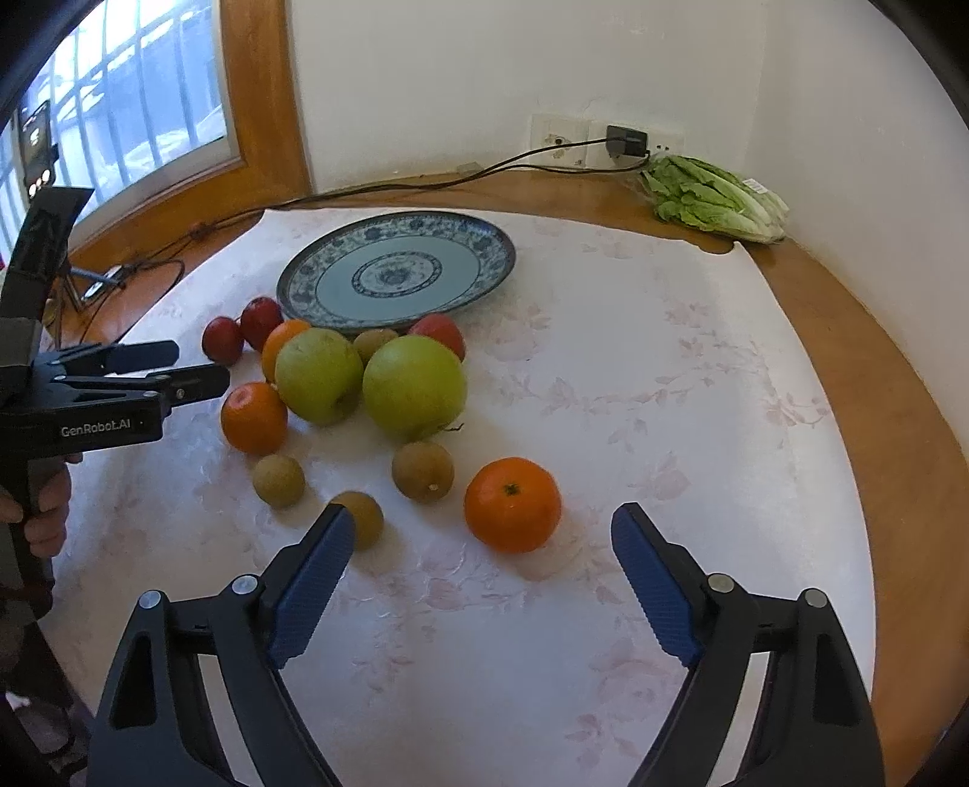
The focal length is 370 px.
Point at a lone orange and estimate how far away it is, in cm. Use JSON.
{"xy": [512, 503], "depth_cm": 12.4}
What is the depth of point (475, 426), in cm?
17.7
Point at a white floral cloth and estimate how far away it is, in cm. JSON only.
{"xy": [636, 375], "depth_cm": 19.6}
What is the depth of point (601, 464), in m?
0.163
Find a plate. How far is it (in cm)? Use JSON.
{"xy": [484, 266], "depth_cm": 25.9}
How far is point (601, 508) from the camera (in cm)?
14.9
